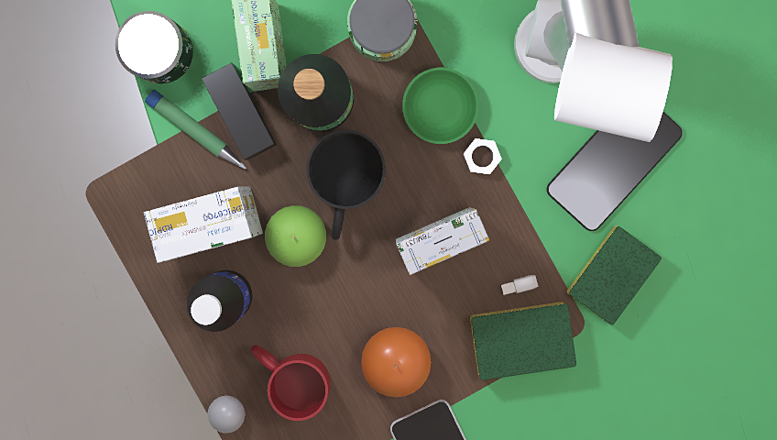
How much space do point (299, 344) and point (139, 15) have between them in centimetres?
42.1

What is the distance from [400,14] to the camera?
6.305 feet

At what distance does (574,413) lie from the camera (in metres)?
2.03

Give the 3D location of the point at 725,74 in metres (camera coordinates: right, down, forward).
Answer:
(0.389, -0.168, 2.021)

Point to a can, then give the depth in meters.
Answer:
(154, 47), 1.911 meters

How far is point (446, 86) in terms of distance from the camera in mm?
2017

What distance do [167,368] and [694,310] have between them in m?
1.01

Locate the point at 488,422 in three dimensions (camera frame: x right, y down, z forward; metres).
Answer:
(0.116, 0.234, 2.030)

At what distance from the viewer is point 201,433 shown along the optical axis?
2.75 m

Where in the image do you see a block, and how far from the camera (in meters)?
(239, 111), 1.969 meters

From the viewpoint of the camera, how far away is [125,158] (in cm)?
274.0

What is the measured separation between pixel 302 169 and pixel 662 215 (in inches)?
16.50

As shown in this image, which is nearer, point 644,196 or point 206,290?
point 206,290

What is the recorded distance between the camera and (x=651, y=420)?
6.659ft

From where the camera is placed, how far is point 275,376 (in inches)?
79.71

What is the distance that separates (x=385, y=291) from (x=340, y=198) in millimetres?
119

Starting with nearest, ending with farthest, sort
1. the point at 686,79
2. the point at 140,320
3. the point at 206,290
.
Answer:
the point at 206,290 < the point at 686,79 < the point at 140,320

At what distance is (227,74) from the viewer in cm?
196.8

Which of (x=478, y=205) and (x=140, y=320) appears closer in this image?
(x=478, y=205)
